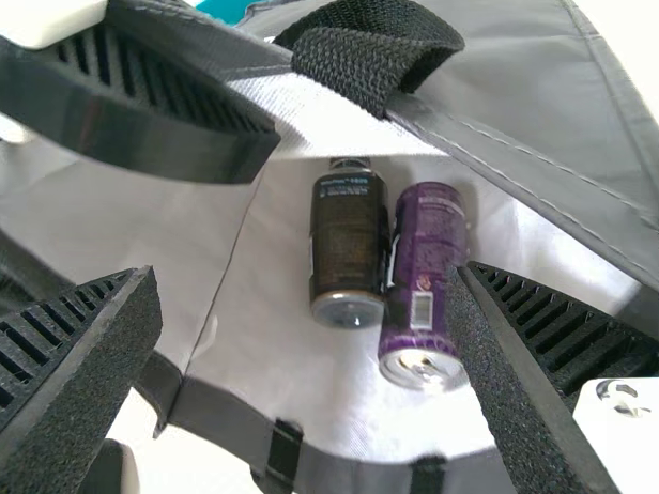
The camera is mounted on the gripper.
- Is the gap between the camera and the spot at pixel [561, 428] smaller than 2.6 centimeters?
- no
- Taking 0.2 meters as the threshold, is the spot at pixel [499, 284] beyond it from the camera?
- no
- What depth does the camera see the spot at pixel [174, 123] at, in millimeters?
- ~116 millimeters
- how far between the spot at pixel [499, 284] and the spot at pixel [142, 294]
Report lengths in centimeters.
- ~9 centimeters
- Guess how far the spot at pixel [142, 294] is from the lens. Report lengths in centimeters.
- ~10 centimeters
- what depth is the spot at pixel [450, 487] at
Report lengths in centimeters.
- ~27 centimeters
